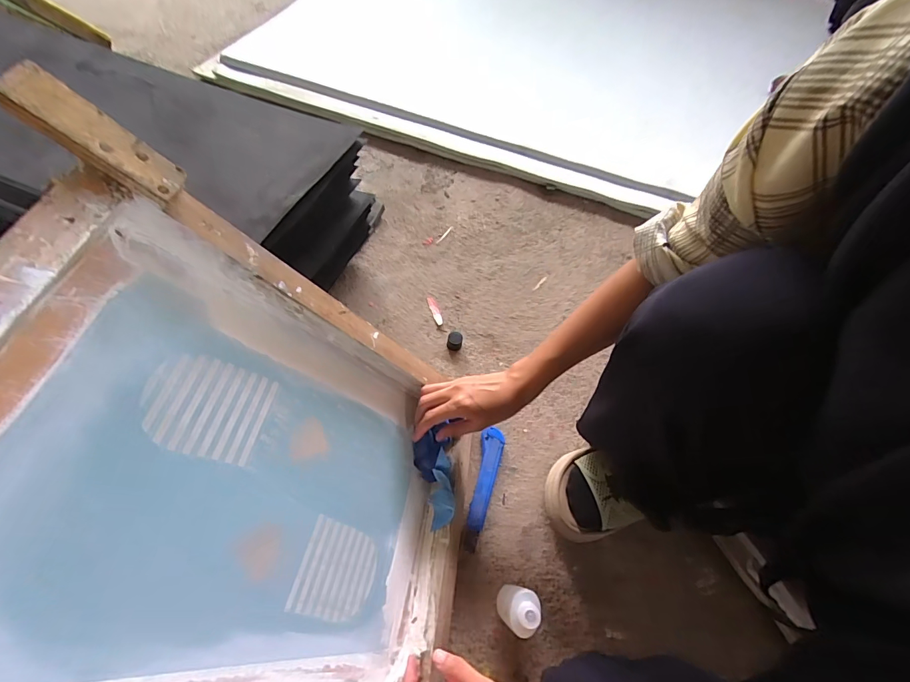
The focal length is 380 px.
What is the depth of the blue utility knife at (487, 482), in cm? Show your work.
Opposite edges: (495, 427), (473, 552)
Actual span across the view ≈ 16.9 cm
Span in the image = √((495 − 473)² + (552 − 427)²) = 127 px
Distance from the camera = focal length × actual span / span in the image = 380 × 16.9 / 127 = 50.6 cm
